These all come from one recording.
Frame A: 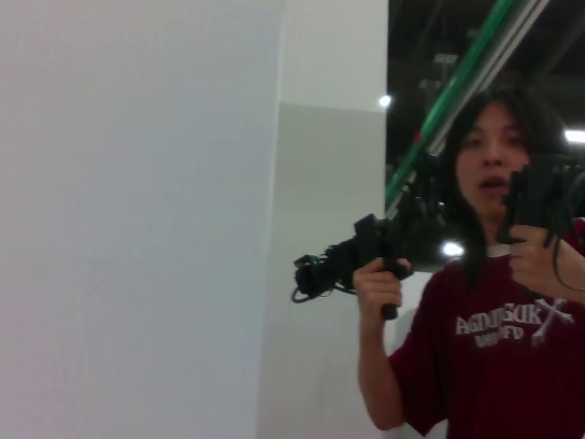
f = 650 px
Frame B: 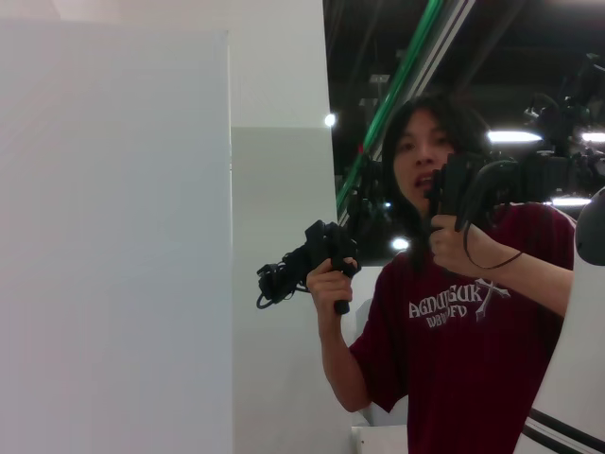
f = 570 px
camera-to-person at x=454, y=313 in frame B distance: 99.2 cm
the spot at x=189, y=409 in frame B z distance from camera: 74.9 cm
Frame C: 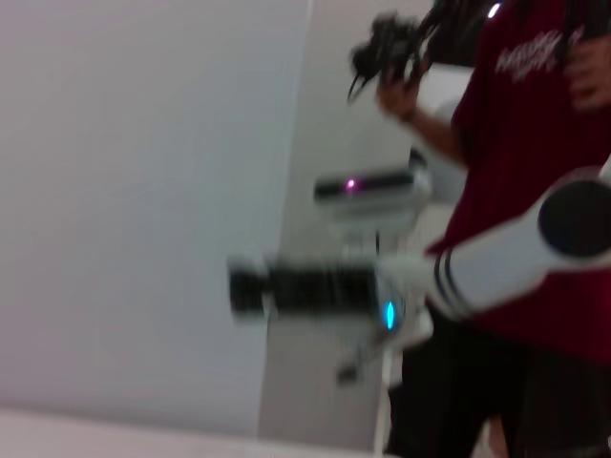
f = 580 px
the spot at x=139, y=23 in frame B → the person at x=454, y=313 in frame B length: 159.0 cm
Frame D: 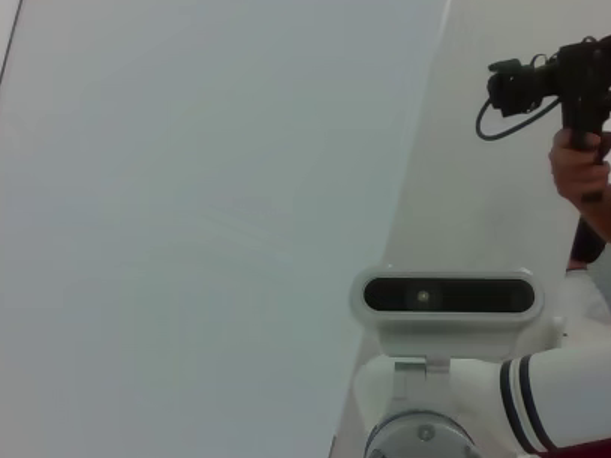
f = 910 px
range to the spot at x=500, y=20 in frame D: 196.5 cm
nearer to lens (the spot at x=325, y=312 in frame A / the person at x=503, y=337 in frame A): The person at x=503, y=337 in frame A
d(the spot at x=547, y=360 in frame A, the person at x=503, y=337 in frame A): 7.5 cm
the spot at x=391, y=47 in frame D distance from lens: 89.8 cm
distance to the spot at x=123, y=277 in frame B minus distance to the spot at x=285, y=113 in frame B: -123.6 cm
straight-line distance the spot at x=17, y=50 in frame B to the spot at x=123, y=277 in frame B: 37.8 cm
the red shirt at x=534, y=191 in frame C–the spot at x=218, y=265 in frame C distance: 48.8 cm
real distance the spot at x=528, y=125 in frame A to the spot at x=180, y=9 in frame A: 58.1 cm
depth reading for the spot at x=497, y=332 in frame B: 92.9 cm
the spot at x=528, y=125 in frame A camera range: 107.6 cm
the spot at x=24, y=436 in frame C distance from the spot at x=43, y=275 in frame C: 19.9 cm
